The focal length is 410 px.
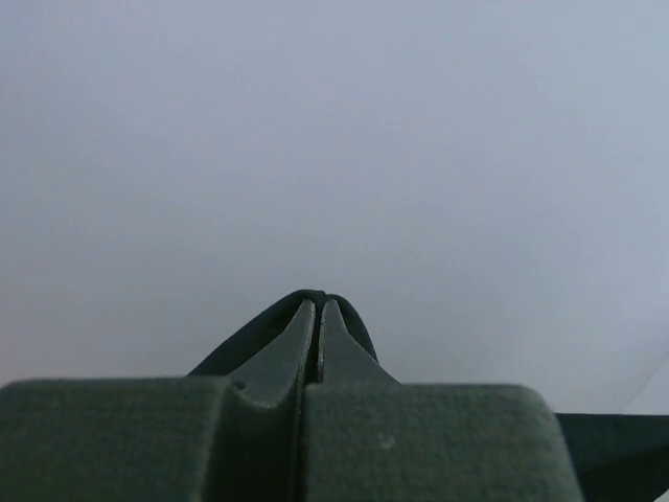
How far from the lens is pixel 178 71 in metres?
0.27

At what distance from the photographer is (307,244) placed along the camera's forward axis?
374 mm

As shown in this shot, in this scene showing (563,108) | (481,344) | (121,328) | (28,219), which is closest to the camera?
(28,219)

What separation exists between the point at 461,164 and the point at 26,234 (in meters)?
0.36

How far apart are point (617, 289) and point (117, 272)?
2.173 ft

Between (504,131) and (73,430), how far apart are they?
0.42m

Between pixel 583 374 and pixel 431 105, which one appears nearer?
pixel 431 105

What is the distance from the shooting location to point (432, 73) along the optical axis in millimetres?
335

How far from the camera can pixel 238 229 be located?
34.3 cm

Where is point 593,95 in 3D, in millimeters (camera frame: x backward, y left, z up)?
(-408, -258, 161)

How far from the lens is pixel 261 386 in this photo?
0.07 meters

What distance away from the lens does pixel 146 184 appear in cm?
29.9

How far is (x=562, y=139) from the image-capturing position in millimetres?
424

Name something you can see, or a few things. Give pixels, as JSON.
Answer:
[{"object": "black cloth", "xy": [362, 327]}]

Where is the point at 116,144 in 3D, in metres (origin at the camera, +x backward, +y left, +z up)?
(-0.279, 0.152, 0.076)

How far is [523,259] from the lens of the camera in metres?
0.49

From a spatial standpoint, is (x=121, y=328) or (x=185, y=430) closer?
(x=185, y=430)

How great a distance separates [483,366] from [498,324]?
0.07 metres
